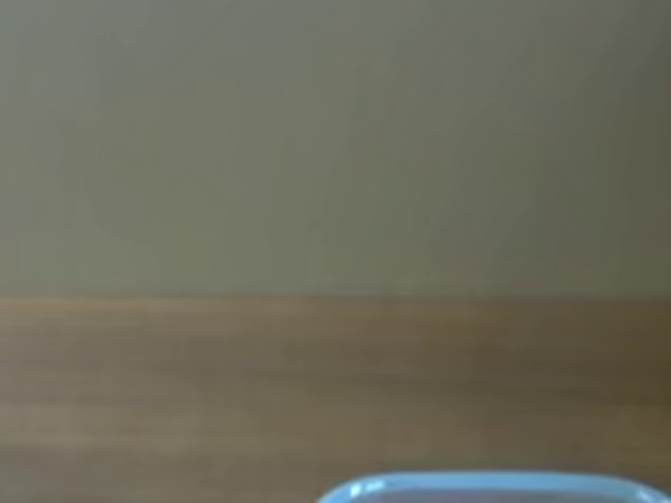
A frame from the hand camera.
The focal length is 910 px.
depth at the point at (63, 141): 62 centimeters
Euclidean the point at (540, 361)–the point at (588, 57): 20 centimeters
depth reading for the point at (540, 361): 60 centimeters
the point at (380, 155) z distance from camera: 63 centimeters
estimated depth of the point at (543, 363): 59 centimeters
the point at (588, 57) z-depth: 60 centimeters
